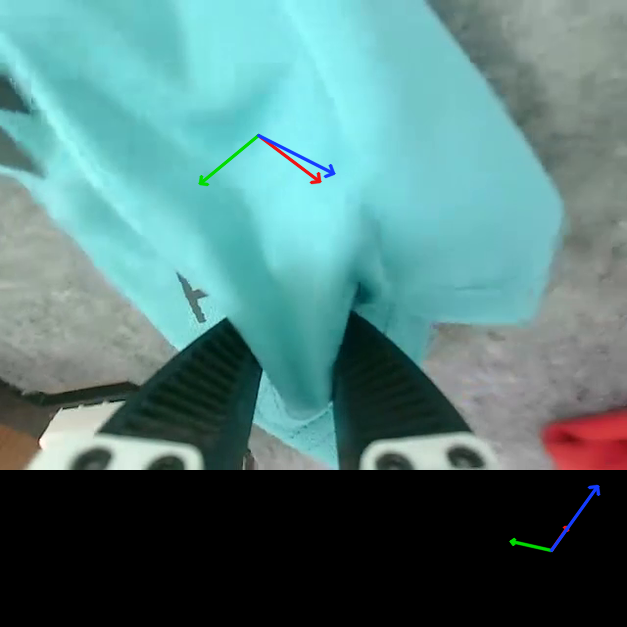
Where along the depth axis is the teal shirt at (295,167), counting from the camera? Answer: 4.5 inches
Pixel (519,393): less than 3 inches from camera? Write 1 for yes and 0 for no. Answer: 0
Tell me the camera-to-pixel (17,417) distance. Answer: 9.1 inches
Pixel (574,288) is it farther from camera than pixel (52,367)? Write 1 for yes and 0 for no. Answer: 0
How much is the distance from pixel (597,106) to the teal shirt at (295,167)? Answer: 2.9 inches
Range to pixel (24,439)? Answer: 9.6 inches
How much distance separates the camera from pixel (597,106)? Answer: 4.2 inches
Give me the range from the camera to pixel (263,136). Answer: 4.4 inches
